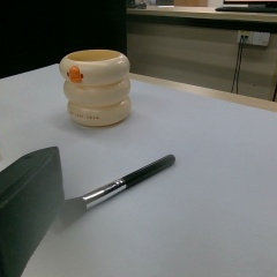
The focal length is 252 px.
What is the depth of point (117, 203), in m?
0.249
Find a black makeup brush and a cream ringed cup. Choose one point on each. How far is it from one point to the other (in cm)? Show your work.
Black makeup brush: pixel (119, 186), depth ≈ 25.8 cm
Cream ringed cup: pixel (96, 90), depth ≈ 35.2 cm
Gap in the image plane ≈ 12.6 cm
Depth gap = 35.2 - 25.8 = 9.4 cm
Total distance = √(gap in the image plane² + depth gap²) = √(12.6² + 9.4²) = 15.7 cm
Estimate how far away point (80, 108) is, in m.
0.370
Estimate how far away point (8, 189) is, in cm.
6.0
